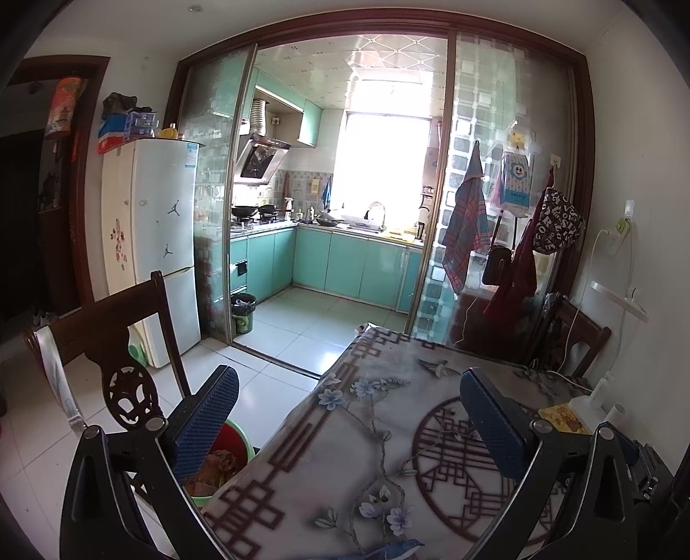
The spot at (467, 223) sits 1.06 meters from the camera.
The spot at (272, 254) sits 2.62 meters from the camera.
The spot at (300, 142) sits 2.83 meters from the camera.
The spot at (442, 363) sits 0.72 meters from the camera.
